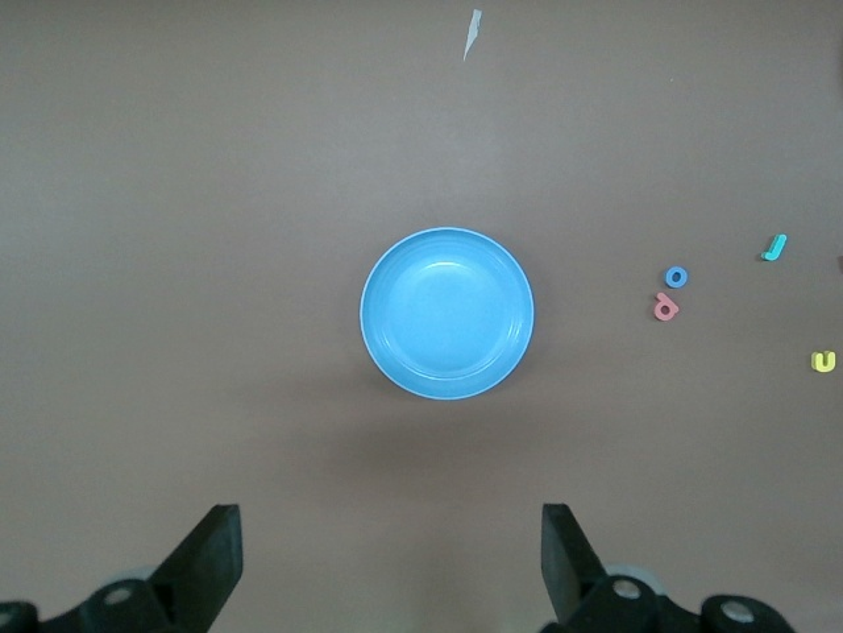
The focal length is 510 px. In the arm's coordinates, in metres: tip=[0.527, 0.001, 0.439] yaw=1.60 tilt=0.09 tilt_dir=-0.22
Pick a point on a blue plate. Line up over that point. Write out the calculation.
Blue plate: pixel (447, 314)
Spot straight below the gripper: (424, 309)
Offset right in the image ≈ 0.026 m
Offset up in the image ≈ -0.007 m
Image right, in the arm's axes = (cos(yaw), sin(yaw)) = (cos(1.60), sin(1.60)) = (-0.029, 1.000)
Image up, in the arm's axes = (-sin(yaw), cos(yaw)) = (-1.000, -0.029)
Move = offset right × image right + offset up × image up = 0.026 × (-0.029, 1.000) + (-0.007) × (-1.000, -0.029) = (0.006, 0.026) m
Goal = tip + move = (0.527, 0.001) + (0.006, 0.026) = (0.533, 0.027) m
Distance to move = √(0.006² + 0.026²) = 0.027 m
Lined up before moving (within 0.02 m)? 0.027 ≥ 0.02, so no
